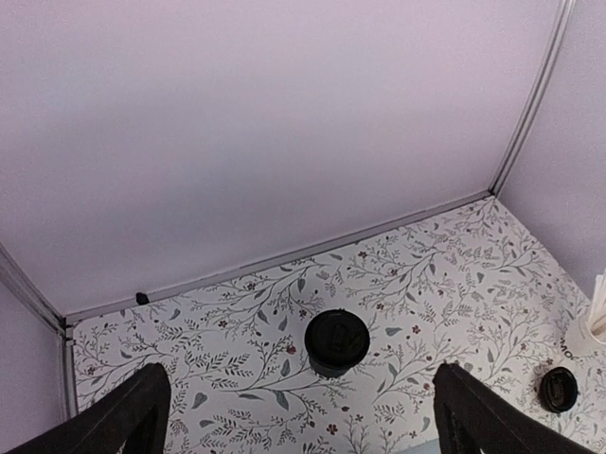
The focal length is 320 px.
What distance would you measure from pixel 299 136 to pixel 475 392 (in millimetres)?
458

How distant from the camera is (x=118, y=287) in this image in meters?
0.54

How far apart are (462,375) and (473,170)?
829 mm

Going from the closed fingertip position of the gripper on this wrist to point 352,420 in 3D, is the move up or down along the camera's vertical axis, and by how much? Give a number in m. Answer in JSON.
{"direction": "down", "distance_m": 0.251}

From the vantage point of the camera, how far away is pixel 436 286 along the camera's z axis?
2.007 ft

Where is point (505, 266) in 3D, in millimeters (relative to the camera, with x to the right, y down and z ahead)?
(483, 103, 653)

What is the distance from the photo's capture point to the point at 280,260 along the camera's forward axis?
64.3 cm

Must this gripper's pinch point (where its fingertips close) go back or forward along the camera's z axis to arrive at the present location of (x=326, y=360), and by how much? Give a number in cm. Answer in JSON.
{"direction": "forward", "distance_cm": 29.5}

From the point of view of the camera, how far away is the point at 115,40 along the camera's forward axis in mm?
284

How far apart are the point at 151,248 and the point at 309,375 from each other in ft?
1.11

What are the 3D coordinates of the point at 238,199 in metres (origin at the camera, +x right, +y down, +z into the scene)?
(-0.102, -0.039, 0.524)

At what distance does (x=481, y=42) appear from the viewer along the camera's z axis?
486 mm

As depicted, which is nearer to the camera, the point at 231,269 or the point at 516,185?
the point at 231,269

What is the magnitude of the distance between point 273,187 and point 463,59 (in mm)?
432

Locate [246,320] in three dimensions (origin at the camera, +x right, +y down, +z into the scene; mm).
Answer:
(-94, 171, 545)

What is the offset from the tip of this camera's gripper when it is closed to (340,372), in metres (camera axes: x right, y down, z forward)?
(0.053, 0.149, 0.306)

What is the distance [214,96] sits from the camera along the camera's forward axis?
1.273 ft

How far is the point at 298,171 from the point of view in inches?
21.13

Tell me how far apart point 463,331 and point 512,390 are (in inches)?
6.10

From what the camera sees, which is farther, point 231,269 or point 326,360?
point 231,269

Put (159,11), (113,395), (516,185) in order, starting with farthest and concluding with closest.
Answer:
1. (516,185)
2. (159,11)
3. (113,395)

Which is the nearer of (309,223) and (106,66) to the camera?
(106,66)

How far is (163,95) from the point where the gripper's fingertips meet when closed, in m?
0.38

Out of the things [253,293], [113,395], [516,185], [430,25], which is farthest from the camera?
[516,185]

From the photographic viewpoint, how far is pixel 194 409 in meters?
0.42

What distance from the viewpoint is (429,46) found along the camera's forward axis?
458mm

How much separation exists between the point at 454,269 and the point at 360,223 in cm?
23.3
